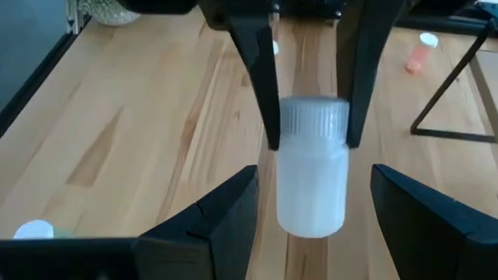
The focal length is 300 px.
Is the white cap located at (35, 229) left or right of the robot hand?
A: right
B: left
=> B: left
what is distance of the white bottle located at (313, 152) to the camera
A: 12cm
B: 7cm
=> A: 12cm
What advance is still needed to bring the fingertips level with the white cap located at (35, 229)?
A: 19cm
B: 10cm
=> B: 10cm
